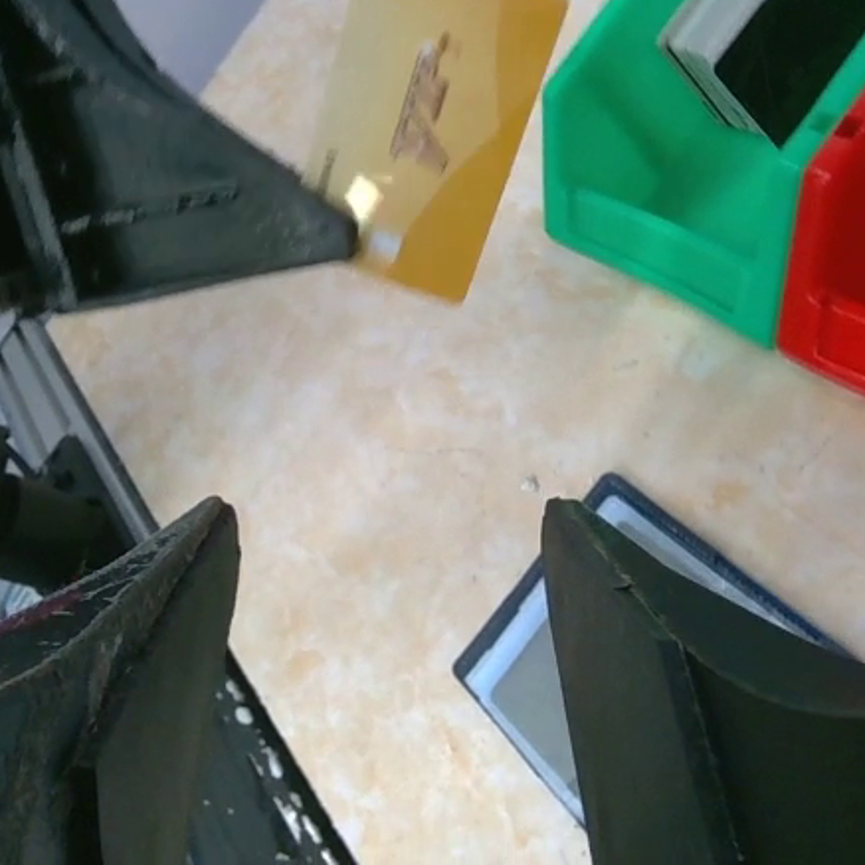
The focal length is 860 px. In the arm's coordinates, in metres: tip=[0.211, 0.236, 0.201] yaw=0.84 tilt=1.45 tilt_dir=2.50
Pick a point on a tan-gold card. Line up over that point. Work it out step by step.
Tan-gold card: pixel (454, 24)
Where the gripper would land: (747, 703)
Gap right in the picture ≈ 0.014 m (measured parallel to the ground, though from here the point appears left of the landing spot)
Gap up in the picture ≈ 0.133 m
Picture right, in the arm's axes = (cos(yaw), sin(yaw)) = (cos(0.84), sin(0.84)) = (0.667, 0.745)
Picture up, in the arm's axes = (-sin(yaw), cos(yaw)) = (-0.745, 0.667)
Move = gap right × picture right + gap up × picture up = 0.014 × (0.667, 0.745) + 0.133 × (-0.745, 0.667) = (-0.090, 0.099) m
Target = tip + move = (0.211, 0.236) + (-0.090, 0.099) = (0.121, 0.335) m
Distance to move = √((-0.090)² + 0.099²) = 0.134 m
Lined up to begin with (within 0.02 m)? 0.134 ≥ 0.02, so no
